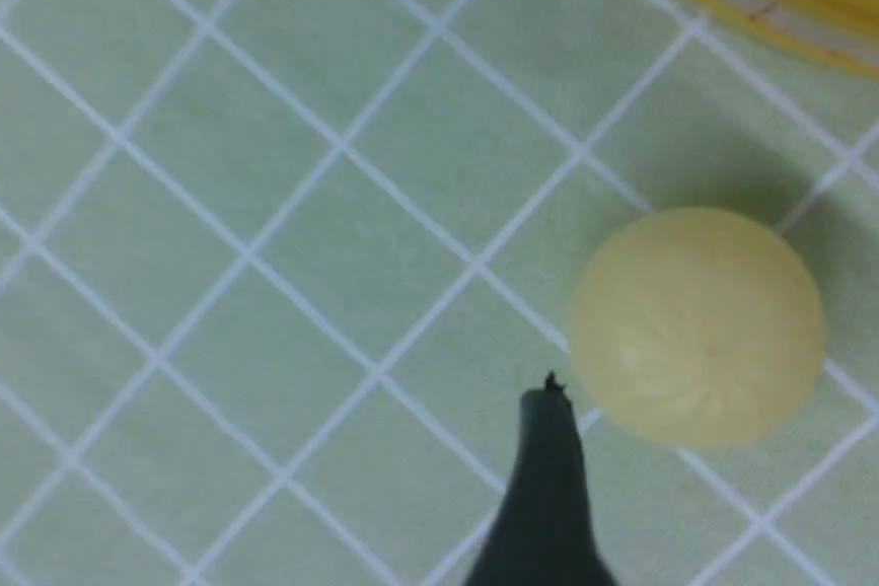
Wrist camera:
**the depth at the yellow bun, in centimetres? Answer in JSON.**
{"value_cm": 19}

**Does the yellow bun stretch wider than 3.9 cm? Answer in JSON.**
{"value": true}

